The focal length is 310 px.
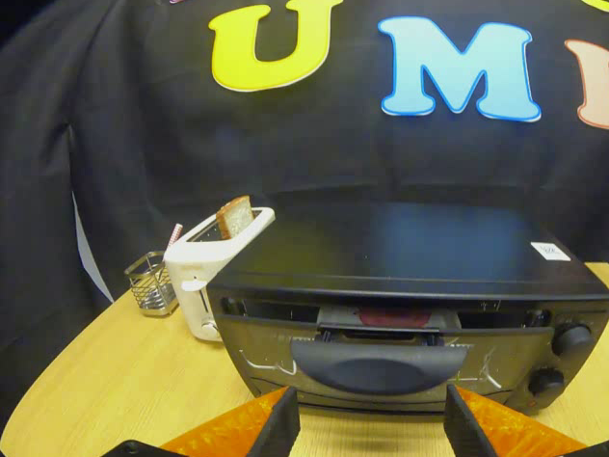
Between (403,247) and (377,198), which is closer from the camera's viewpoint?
(403,247)

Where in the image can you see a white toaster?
(202, 280)

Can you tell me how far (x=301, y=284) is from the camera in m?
0.20

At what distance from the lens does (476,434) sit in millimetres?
74

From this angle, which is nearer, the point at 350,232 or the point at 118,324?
the point at 350,232

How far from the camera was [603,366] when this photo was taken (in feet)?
0.73

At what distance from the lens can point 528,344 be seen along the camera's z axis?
15.8 centimetres

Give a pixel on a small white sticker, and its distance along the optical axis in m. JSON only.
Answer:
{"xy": [550, 251], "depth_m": 0.217}

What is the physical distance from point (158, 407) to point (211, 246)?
221mm

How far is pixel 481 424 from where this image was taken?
0.258ft

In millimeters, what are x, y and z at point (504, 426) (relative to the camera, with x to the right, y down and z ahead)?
(69, 83, 73)

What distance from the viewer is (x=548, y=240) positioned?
0.24 m

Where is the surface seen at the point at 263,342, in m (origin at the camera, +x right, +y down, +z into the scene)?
(-0.033, 0.092, 0.209)

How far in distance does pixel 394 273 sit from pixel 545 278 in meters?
0.12

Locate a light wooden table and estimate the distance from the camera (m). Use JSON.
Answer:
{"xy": [140, 396], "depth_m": 0.269}

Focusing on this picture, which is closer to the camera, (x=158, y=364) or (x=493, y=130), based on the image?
(x=158, y=364)

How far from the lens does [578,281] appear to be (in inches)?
6.36

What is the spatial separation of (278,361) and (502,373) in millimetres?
173

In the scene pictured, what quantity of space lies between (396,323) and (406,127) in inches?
21.48

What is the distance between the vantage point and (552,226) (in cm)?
57.7

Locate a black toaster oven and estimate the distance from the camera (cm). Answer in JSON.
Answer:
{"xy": [408, 298], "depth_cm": 17.7}
